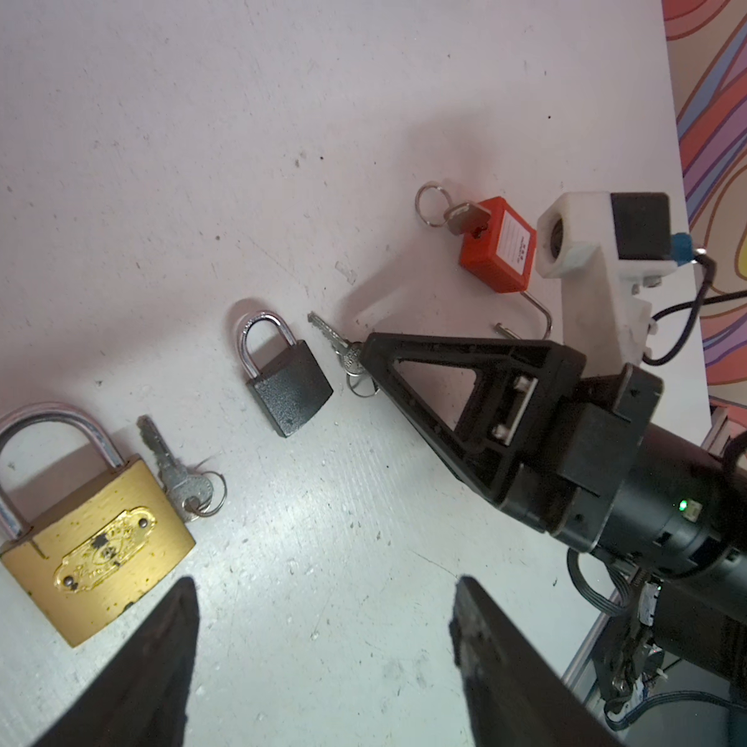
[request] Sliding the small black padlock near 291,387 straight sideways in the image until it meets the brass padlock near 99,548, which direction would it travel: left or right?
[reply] left
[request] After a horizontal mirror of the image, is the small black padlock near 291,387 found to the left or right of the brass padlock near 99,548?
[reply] left
